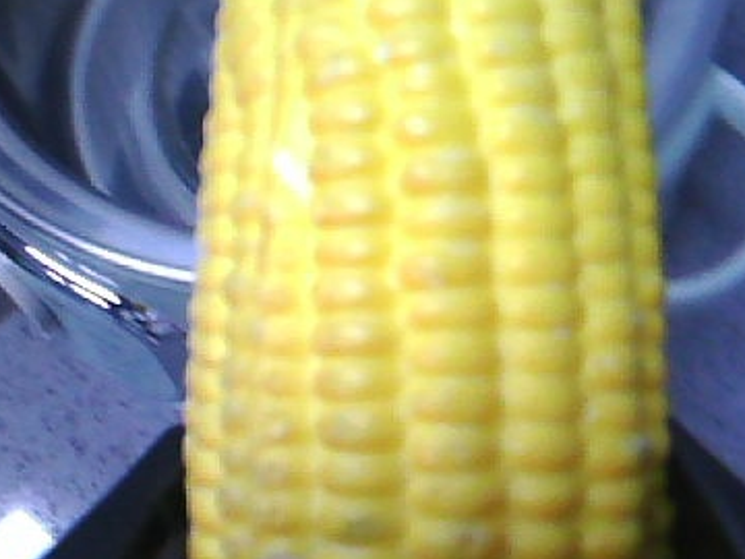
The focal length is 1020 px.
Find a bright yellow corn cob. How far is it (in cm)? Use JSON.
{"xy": [427, 442], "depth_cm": 8.2}
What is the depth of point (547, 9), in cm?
9.0
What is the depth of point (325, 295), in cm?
8.4
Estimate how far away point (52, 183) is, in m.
0.254
